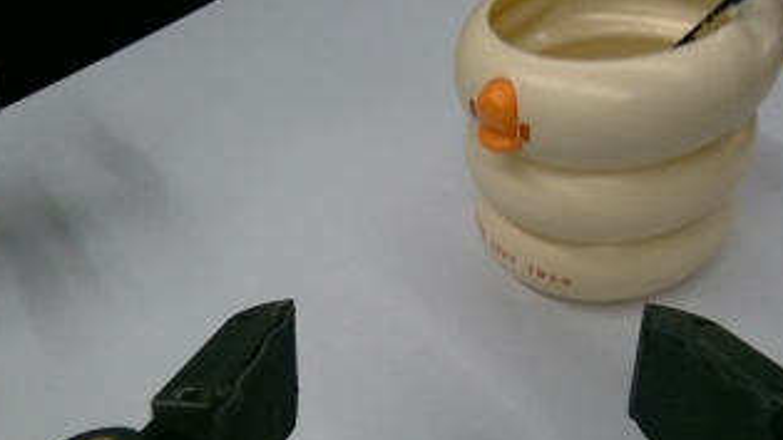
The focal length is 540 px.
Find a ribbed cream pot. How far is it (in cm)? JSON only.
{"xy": [612, 128], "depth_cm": 15.4}
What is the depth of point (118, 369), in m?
0.25
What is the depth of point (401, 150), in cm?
30.8
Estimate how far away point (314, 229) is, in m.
0.28
